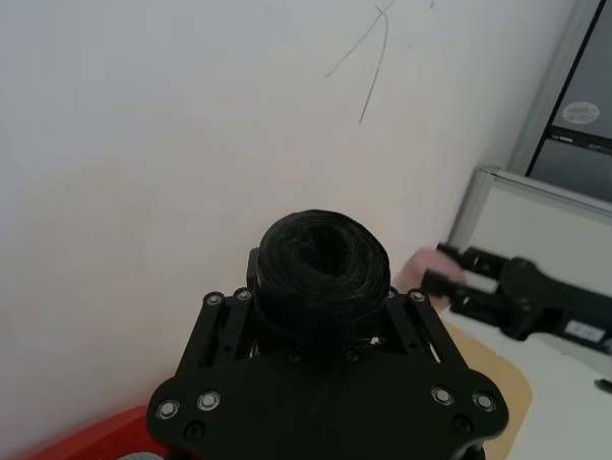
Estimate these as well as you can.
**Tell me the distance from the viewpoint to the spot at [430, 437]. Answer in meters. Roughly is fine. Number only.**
0.10

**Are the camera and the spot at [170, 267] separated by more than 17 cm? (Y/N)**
Y

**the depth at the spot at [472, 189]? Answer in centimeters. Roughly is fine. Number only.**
80

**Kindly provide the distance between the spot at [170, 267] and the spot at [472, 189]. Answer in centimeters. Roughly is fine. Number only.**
67

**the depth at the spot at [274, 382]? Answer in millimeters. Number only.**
120

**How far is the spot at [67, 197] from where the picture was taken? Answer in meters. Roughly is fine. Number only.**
0.23

